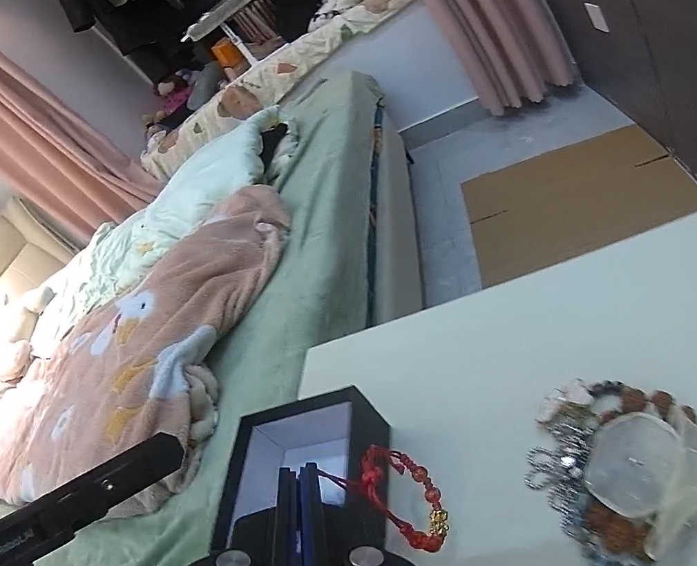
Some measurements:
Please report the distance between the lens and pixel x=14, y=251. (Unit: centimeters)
That's 194.5 centimeters.

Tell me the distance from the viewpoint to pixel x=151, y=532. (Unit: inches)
About 14.2 inches.

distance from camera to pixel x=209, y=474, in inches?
Approximately 15.0 inches.

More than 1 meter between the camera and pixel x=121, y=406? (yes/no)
no

